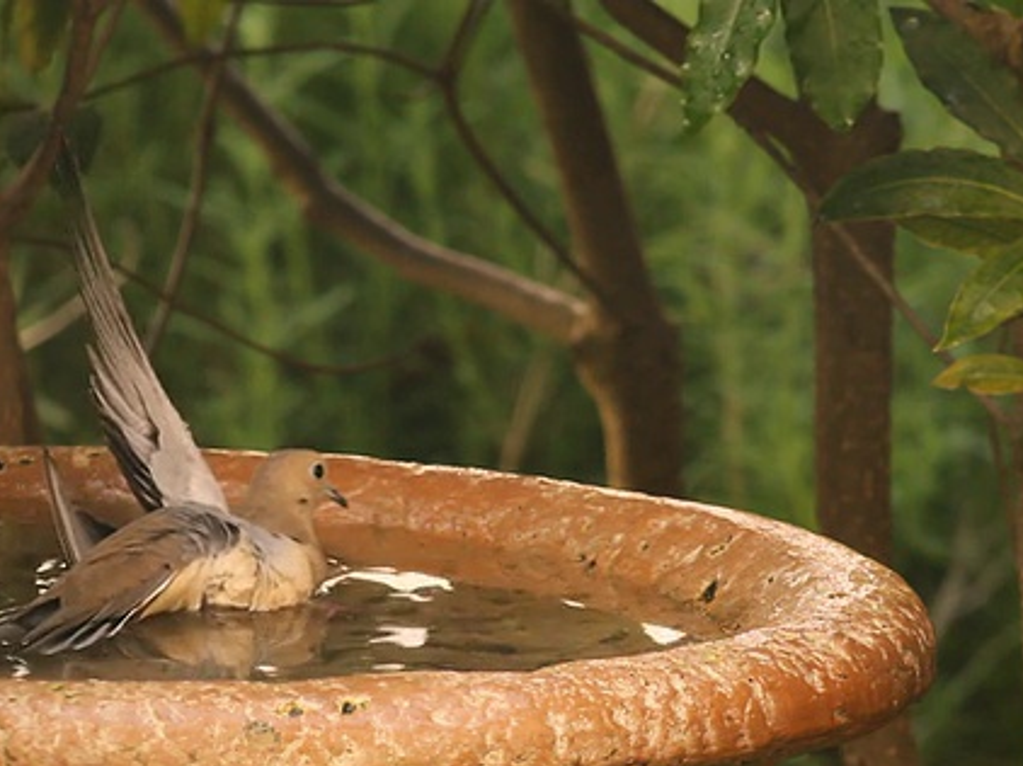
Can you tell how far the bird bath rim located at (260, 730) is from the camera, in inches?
55.0 in
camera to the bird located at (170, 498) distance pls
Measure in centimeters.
179.6 cm
